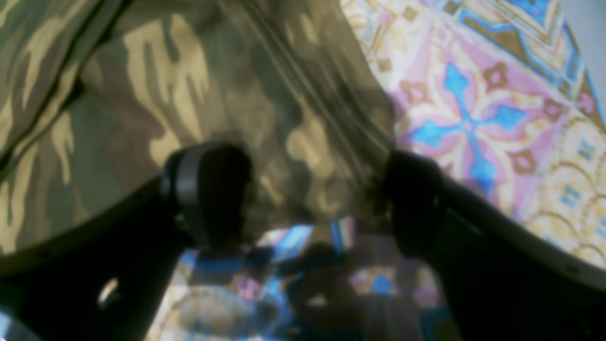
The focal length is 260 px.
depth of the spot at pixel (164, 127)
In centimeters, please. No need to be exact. Approximately 10 cm.
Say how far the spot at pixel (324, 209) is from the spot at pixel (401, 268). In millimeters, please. Approximately 36 mm.
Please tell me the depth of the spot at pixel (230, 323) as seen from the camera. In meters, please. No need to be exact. Approximately 0.10 m.
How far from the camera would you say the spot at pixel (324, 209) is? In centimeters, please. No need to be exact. Approximately 10 cm.
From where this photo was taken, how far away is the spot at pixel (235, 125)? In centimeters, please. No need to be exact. Approximately 10 cm.
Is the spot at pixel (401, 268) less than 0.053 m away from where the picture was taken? Nope.
